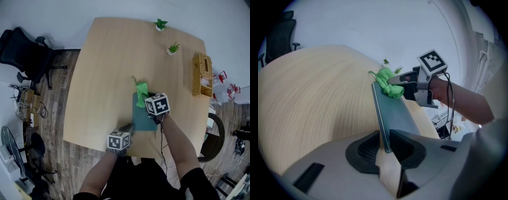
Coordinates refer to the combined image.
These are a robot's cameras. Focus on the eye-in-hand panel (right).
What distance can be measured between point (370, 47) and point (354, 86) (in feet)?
2.368

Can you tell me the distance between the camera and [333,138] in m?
0.066

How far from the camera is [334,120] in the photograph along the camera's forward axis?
0.275ft

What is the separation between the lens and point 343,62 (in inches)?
8.63

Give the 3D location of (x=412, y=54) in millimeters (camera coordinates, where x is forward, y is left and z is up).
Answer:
(651, -411, 645)

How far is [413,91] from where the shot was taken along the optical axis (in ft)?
0.619

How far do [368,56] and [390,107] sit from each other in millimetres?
764

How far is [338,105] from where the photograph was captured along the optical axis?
10.5 cm

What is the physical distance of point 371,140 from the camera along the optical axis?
0.074 metres

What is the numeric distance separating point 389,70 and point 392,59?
2.139ft

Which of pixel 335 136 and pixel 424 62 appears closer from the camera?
pixel 335 136

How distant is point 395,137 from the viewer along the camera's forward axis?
87 mm

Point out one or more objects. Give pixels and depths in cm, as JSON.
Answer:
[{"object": "cloth", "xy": [393, 91], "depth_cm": 17.9}]

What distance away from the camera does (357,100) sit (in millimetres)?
142

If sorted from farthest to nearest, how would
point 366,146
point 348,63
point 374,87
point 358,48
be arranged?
point 358,48, point 348,63, point 374,87, point 366,146

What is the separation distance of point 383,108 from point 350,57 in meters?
0.389

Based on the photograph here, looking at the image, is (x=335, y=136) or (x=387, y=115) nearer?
(x=335, y=136)

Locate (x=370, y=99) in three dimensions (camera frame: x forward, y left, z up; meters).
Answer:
(0.173, 0.038, 0.002)
